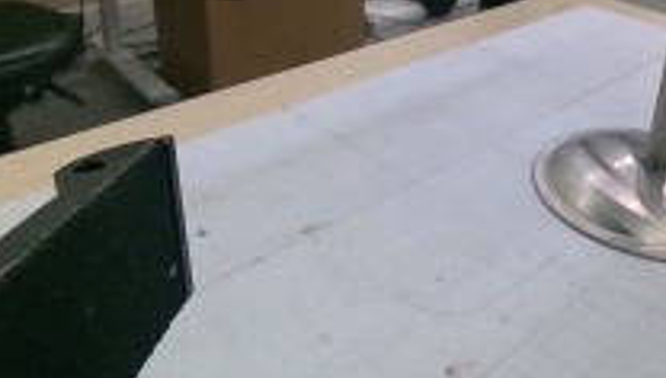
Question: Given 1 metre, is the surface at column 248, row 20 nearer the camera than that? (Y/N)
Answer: N

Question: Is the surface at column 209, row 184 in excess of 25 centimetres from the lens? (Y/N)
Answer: Y

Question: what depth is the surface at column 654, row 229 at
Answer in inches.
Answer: 14.5 inches

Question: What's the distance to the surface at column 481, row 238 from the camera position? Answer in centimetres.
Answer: 37.4 centimetres

